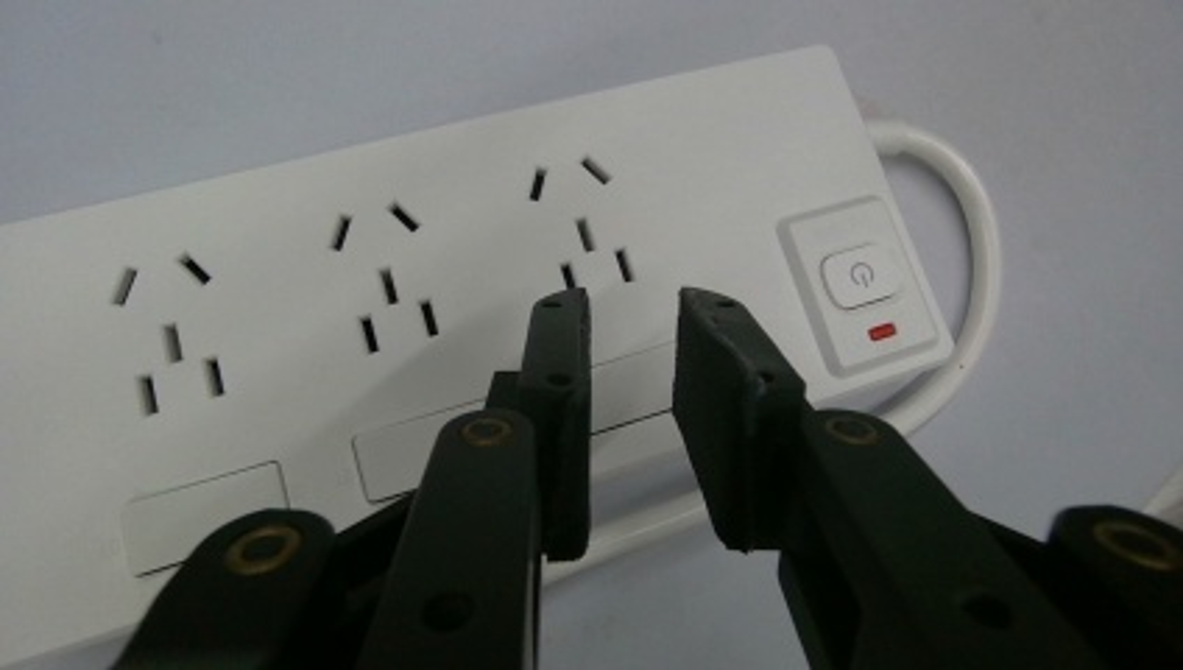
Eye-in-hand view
> What's the power button's width?
1.2 centimetres
> How far does the camera sit from the power strip?
12.5 centimetres
